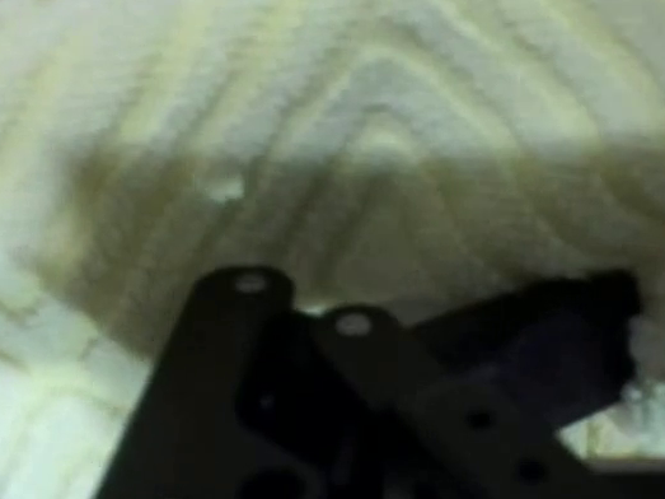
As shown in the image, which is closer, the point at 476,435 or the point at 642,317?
the point at 476,435

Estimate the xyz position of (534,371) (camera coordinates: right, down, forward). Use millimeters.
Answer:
(27, 16, 124)

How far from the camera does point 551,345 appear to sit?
0.412ft

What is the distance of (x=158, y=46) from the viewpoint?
13.2cm

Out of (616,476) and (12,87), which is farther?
(12,87)

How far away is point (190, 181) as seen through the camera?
0.449 ft

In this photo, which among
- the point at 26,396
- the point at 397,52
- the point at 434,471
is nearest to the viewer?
the point at 434,471

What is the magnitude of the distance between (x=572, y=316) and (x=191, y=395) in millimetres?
53

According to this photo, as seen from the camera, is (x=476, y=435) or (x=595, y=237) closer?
(x=476, y=435)

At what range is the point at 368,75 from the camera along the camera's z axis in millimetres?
130

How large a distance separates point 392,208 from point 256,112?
2.4 centimetres

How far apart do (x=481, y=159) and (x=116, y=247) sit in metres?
0.06

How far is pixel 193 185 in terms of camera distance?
0.450ft

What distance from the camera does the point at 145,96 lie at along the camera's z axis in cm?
13.3

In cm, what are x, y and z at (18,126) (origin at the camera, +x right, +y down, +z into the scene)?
(-4.4, -1.8, 13.7)

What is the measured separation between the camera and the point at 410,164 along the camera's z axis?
5.29 inches

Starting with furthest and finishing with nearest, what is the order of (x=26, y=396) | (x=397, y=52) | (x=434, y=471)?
(x=26, y=396), (x=397, y=52), (x=434, y=471)

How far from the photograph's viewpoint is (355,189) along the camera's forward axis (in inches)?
5.40

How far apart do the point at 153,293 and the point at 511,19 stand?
0.216ft

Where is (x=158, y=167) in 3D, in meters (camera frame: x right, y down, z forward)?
(-0.024, -0.012, 0.136)

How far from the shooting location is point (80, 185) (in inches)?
5.45

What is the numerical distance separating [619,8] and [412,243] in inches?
1.77

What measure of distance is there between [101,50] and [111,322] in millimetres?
40
